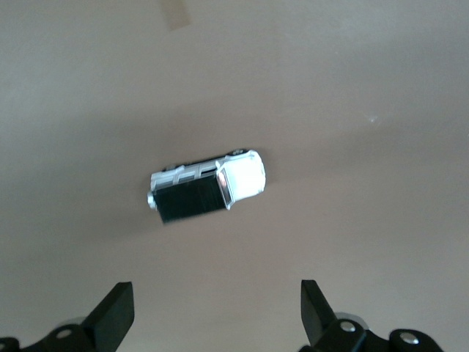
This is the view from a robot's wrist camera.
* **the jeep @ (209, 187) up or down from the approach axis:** up
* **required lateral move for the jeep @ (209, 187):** left
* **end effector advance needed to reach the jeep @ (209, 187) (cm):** 13.6
